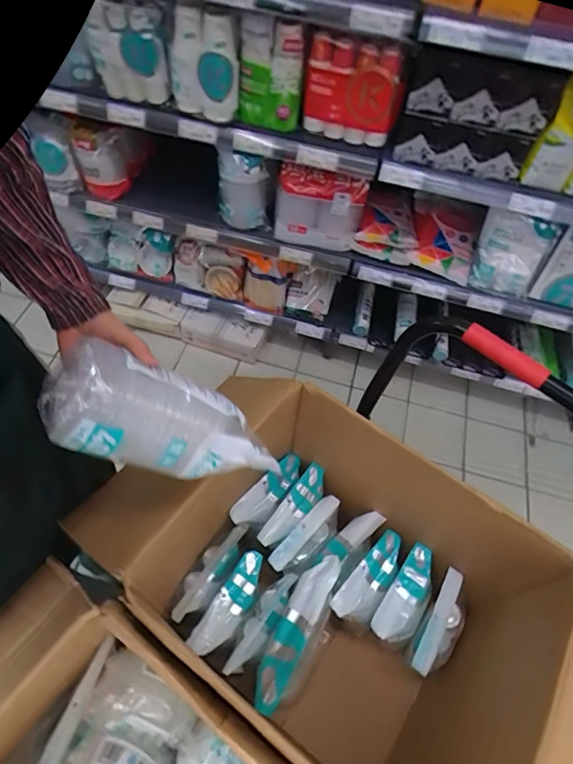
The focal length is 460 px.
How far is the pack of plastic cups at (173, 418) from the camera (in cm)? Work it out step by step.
Edges: (46, 377), (275, 472)
Actual span ≈ 28.8 cm
Span in the image = √((275 - 46)² + (472 - 377)²) = 248 px
Distance from the camera = focal length · actual span / span in the image = 460 · 28.8 / 248 = 53.4 cm
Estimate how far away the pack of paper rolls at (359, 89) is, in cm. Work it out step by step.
Edges: (352, 39), (352, 145)
Actual span ≈ 21.4 cm
Span in the image = 145 - 39 = 106 px
Distance from the camera = focal length · actual span / span in the image = 460 · 21.4 / 106 = 92.9 cm
